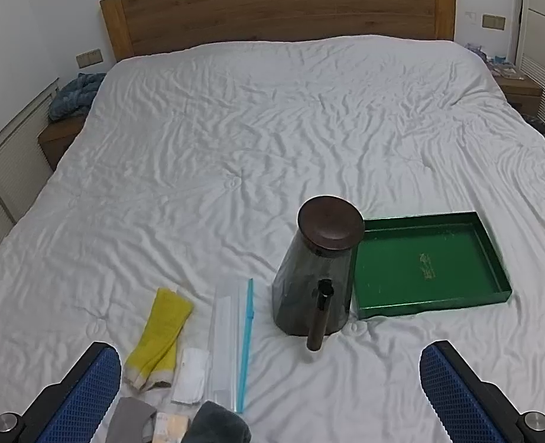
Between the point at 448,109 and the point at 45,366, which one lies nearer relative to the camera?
the point at 45,366

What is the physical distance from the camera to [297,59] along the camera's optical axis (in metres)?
1.467

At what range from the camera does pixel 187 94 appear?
138.5 centimetres

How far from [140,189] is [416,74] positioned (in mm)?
1117

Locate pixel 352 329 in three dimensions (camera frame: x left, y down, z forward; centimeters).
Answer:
(-13.4, 17.7, 59.6)

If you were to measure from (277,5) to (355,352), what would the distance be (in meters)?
1.756

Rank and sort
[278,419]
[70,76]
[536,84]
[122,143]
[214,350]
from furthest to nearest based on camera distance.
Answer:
[70,76] → [536,84] → [122,143] → [214,350] → [278,419]

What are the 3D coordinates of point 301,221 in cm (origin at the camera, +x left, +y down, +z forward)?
(-3.7, 0.0, 48.2)

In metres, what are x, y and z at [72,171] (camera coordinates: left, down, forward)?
(0.655, -0.170, 1.103)

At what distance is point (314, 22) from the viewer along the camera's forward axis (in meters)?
1.763

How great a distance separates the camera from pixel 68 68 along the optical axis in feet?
6.526

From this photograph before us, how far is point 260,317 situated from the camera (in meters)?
0.631

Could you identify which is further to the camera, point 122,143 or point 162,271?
point 122,143

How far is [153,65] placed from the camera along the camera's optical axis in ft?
5.174

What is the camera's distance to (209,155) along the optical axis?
1059mm

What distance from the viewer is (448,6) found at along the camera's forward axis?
161.3cm

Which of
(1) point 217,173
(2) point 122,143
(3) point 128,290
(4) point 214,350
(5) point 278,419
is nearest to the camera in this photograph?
(5) point 278,419

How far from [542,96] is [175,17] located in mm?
2084

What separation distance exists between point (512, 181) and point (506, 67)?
4.774 ft

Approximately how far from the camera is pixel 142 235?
812 mm

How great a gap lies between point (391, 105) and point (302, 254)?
92.6 centimetres

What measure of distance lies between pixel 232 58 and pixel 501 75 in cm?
147.2
